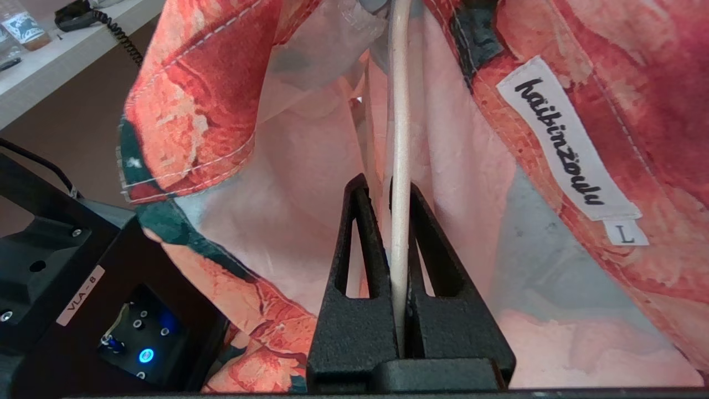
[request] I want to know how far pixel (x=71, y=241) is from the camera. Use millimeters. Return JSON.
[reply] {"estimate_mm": 224}
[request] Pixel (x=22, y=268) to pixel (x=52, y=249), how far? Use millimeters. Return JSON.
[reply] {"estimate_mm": 17}
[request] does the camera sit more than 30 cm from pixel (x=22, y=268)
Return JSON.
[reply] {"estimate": false}
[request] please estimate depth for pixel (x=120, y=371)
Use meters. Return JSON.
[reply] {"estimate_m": 0.283}
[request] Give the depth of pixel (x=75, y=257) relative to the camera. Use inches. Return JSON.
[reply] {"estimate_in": 8.7}
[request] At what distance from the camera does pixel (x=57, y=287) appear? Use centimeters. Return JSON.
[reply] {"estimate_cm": 21.1}
